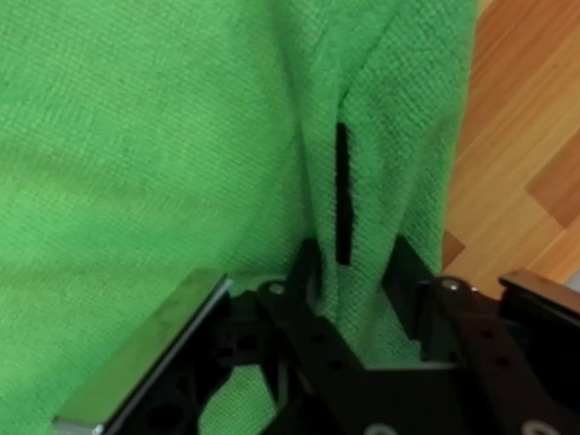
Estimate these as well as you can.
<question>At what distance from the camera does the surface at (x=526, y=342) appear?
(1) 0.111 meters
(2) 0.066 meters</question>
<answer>(1) 0.111 meters</answer>
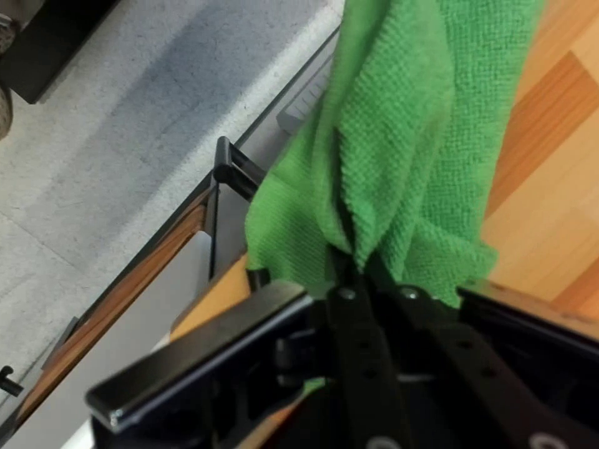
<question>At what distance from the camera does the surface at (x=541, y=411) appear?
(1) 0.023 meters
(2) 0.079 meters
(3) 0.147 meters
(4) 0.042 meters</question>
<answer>(2) 0.079 meters</answer>
